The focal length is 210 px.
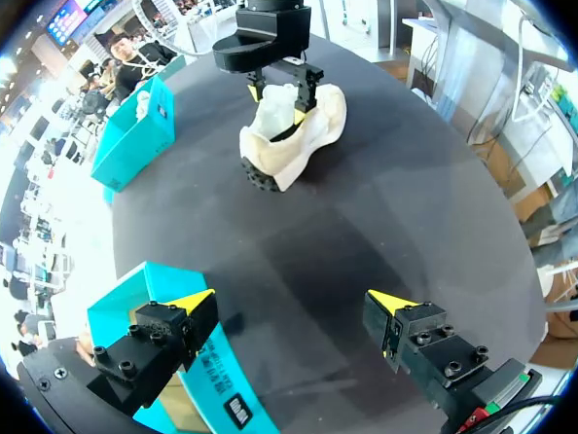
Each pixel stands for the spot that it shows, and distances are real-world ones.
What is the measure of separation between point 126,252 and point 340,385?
1.972 feet

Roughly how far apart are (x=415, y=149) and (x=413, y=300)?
11.38 inches

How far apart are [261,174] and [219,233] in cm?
14.5

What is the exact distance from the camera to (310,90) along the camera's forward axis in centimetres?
23.2

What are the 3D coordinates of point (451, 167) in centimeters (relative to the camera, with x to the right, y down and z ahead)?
(33.0, -10.0, 31.5)

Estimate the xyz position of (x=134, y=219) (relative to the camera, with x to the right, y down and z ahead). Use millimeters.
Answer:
(-439, 8, 467)

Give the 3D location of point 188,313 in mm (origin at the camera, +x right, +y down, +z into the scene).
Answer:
(-42, 40, 71)

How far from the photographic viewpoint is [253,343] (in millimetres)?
301

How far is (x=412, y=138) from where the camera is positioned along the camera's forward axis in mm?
355

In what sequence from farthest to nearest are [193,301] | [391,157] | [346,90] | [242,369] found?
1. [346,90]
2. [391,157]
3. [242,369]
4. [193,301]

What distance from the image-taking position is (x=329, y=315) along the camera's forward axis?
0.293m

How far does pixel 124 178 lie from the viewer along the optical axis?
51.1cm

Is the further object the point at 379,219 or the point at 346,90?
the point at 346,90

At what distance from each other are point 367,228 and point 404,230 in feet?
0.216

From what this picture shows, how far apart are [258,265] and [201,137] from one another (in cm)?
38.0

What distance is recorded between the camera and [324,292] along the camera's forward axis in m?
0.307

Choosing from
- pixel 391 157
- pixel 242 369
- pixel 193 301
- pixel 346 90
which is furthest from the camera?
pixel 346 90

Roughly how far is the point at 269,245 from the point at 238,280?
83 mm

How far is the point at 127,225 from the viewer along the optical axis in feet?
1.540

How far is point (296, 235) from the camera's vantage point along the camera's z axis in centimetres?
34.8

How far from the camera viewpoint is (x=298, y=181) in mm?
381

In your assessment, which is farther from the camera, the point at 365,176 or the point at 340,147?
the point at 340,147

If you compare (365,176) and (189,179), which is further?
(189,179)
